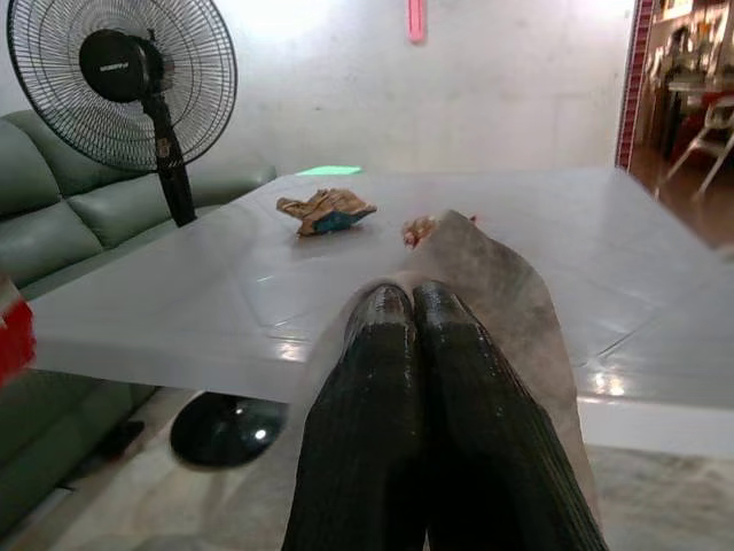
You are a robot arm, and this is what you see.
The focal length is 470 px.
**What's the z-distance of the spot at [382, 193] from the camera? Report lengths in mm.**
891

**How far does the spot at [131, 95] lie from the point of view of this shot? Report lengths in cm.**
93.6

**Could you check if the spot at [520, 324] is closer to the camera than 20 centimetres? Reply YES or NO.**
YES

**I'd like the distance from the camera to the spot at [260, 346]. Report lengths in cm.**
41.1

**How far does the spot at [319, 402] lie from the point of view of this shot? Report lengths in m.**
0.066

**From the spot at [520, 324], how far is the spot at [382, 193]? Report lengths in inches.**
31.5

